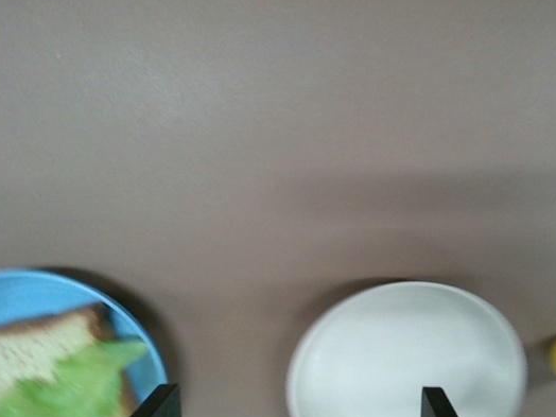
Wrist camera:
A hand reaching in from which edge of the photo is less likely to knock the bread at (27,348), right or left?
right
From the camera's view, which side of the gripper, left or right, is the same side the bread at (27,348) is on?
left
